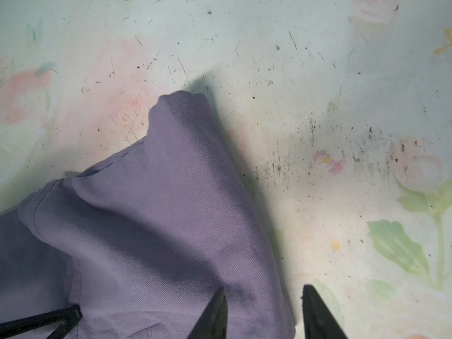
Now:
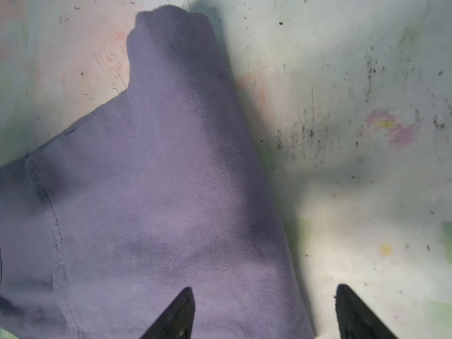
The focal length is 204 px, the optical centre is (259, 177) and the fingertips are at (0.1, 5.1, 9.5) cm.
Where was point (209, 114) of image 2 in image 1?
[213, 158]
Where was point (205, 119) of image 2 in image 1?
[210, 162]
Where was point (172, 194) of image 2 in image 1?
[187, 216]
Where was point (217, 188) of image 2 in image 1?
[221, 208]
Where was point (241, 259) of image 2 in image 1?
[242, 257]
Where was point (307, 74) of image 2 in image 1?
[273, 129]
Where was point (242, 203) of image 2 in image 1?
[240, 216]
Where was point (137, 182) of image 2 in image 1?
[150, 213]
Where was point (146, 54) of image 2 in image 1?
[166, 121]
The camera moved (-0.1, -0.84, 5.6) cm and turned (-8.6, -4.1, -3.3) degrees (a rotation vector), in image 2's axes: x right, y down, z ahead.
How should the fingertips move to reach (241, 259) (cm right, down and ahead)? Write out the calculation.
Same point in image 1: (242, 257)
Lens distortion: small
With the camera's turn undone = (242, 257) rotated by (8.6, 4.1, 3.3) degrees = (254, 223)
Shift in y = 223 - 259 = -36 px
Pixels from centre = 223 - 177 = 46 px
Depth = (focal length * move down - pixels from centre * move ahead) / shift = (204 * (-0.84) - 46 * 5.6) / (-36) = (-171.36 - 257.6) / (-36) = -428.96 / (-36) = 11.9 cm
Right of the camera ~ -1.1 cm
Down from the camera ~ 4.5 cm
From the fingertips = (right, down, depth) - fingertips = (-1.1, 4.5, 11.9) - (0.1, 5.1, 9.5) = (-1.2, -0.6, 2.4) cm
Between the fingers? no
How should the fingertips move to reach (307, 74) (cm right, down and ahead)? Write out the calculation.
Same point in image 1: (273, 129)
Lens distortion: small
With the camera's turn undone = (273, 129) rotated by (8.6, 4.1, 3.3) degrees = (293, 96)
Shift in y = 96 - 74 = 22 px
Pixels from centre = 96 - 177 = -81 px
Depth = (focal length * move down - pixels from centre * move ahead) / shift = (204 * (-0.84) - (-81) * 5.6) / 22 = (-171.36 - (-453.6)) / 22 = 282.24 / 22 = 12.8 cm
Right of the camera ~ 3.1 cm
Down from the camera ~ -6.1 cm
From the fingertips = (right, down, depth) - fingertips = (3.1, -6.1, 12.8) - (0.1, 5.1, 9.5) = (3.0, -11.2, 3.3) cm
Between the fingers? no
